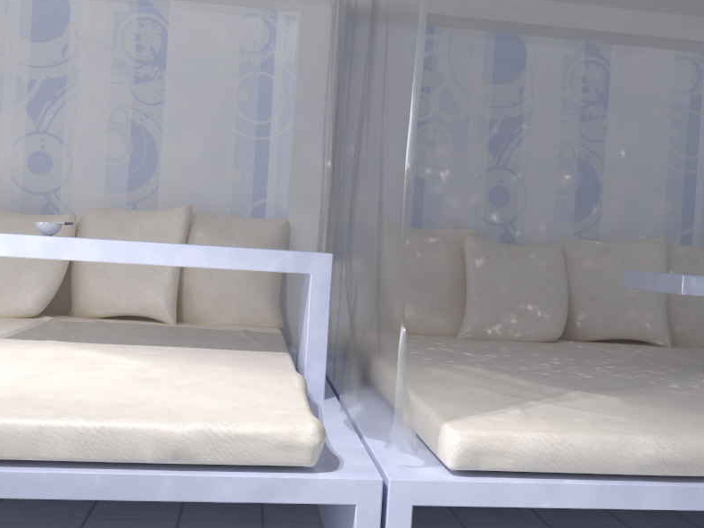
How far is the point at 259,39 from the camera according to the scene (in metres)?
3.77

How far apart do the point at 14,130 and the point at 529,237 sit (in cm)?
251

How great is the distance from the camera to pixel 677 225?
161 inches

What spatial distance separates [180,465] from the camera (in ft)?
5.40

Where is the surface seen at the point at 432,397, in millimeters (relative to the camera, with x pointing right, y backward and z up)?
(207, -2043, -344)

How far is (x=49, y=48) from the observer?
3648mm

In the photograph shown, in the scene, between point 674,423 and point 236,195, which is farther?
point 236,195

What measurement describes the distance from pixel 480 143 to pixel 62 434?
9.25 feet

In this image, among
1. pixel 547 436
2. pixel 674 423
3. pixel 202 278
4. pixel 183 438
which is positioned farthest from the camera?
pixel 202 278

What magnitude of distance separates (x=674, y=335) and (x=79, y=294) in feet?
8.86

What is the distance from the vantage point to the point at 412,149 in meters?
1.64

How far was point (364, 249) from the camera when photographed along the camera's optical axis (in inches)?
85.4

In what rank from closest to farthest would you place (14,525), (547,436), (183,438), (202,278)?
(183,438), (547,436), (14,525), (202,278)

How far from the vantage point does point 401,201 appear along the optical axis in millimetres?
1656

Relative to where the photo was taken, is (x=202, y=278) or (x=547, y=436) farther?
(x=202, y=278)

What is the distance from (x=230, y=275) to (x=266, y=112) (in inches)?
33.8

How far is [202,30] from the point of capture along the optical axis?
3.74m

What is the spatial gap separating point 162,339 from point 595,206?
7.63ft

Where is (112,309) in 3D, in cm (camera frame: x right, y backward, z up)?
(-101, -333, -19)

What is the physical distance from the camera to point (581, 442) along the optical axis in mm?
1706

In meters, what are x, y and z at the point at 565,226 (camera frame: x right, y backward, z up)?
(1.08, -4.00, 0.19)

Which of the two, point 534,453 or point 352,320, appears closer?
point 534,453

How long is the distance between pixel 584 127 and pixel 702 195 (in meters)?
0.73
